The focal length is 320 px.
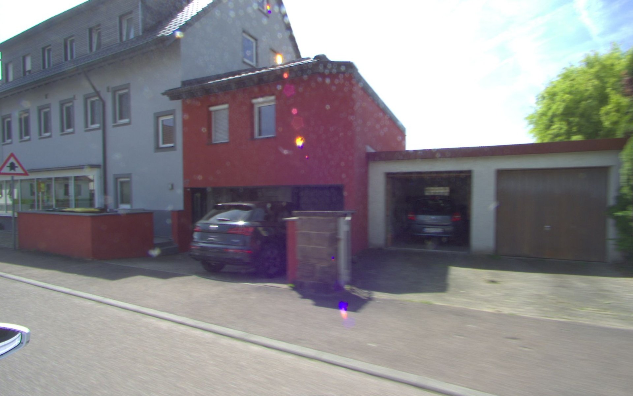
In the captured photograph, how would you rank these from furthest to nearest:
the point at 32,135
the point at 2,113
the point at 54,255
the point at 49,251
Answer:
1. the point at 2,113
2. the point at 32,135
3. the point at 49,251
4. the point at 54,255

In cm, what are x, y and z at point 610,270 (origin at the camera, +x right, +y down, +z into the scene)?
(614, 133, 678)

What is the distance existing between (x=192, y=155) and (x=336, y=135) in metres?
5.32

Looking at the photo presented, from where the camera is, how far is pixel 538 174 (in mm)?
7888

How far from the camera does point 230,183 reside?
33.0ft

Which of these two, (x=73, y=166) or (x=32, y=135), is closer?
(x=73, y=166)

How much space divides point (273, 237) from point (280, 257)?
23.4 inches

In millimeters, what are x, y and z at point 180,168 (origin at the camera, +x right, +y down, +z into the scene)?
(-4670, -1169, 11092)

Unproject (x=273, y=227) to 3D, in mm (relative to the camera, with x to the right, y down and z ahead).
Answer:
(-937, 500, 7038)

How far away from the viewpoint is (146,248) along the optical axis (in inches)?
387

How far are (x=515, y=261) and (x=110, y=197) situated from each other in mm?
14080

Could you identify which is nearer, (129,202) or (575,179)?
(575,179)

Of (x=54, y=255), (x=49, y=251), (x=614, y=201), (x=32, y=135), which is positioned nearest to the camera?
(x=614, y=201)

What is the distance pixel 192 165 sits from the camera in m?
10.8

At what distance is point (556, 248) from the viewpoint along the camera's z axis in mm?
7746

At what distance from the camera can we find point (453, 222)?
31.0 feet

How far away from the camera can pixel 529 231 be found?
7.98 m

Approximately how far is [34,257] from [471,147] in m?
12.0

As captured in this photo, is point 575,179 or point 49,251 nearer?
point 575,179

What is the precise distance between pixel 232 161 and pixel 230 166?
18cm

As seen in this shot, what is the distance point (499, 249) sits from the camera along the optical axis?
27.1ft

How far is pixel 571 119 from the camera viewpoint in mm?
11488

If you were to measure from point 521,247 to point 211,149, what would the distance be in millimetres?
9193
